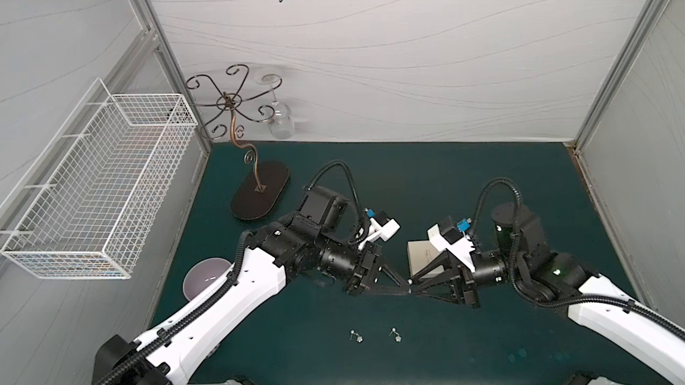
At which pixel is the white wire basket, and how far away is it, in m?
(85, 209), 0.692 m
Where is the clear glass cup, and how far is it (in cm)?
(280, 121), 104.1 cm
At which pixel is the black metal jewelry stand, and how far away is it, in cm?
(250, 203), 107.3 cm
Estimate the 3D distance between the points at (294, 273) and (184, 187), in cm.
74.4
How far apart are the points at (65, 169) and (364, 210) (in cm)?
50.9
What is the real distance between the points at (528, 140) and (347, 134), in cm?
58.8
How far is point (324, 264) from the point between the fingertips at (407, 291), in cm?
14.7
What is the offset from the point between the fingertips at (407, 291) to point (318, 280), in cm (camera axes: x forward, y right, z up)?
-4.0, -14.2, 2.8
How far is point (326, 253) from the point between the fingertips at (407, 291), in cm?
15.1
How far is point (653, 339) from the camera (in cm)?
46.6
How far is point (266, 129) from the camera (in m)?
1.004
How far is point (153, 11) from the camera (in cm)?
91.8
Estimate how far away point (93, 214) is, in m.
0.684
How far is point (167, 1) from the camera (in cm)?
91.7
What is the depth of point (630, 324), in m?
0.489
